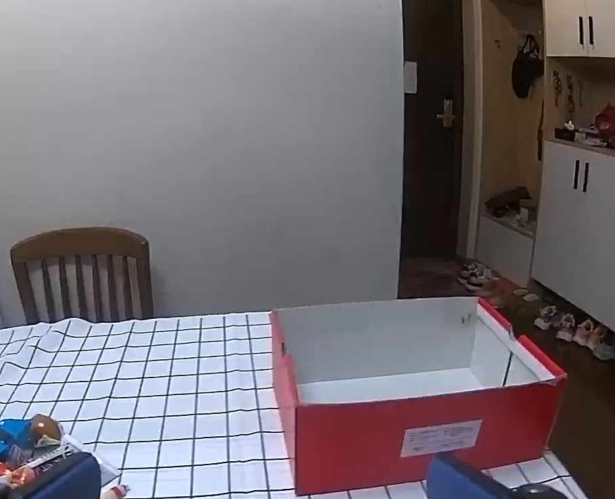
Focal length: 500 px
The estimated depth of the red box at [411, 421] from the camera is 0.42 m.
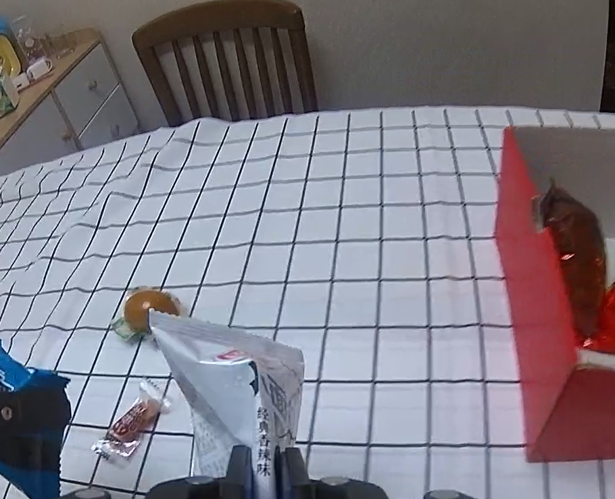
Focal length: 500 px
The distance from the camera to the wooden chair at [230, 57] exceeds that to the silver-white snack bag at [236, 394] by 1.05 m.
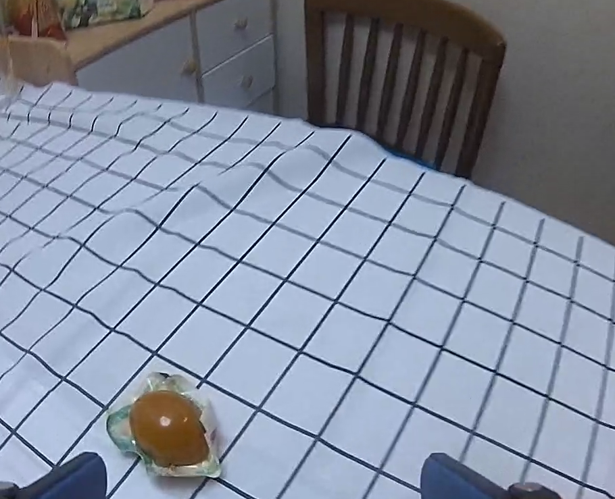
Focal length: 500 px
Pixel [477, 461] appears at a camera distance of 0.24 m.
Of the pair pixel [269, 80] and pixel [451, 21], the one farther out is pixel [269, 80].
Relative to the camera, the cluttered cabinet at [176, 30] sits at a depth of 0.79 m.
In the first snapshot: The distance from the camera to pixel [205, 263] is 1.46 m.
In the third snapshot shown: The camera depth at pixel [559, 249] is 0.38 m.
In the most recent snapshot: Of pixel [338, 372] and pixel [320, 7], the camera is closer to pixel [338, 372].
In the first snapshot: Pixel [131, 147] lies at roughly 1.33 m from the camera.
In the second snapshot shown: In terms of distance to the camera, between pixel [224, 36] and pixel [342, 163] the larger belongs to pixel [224, 36].
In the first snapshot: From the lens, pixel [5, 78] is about 1.18 m away.
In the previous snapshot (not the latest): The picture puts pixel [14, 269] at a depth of 0.50 m.
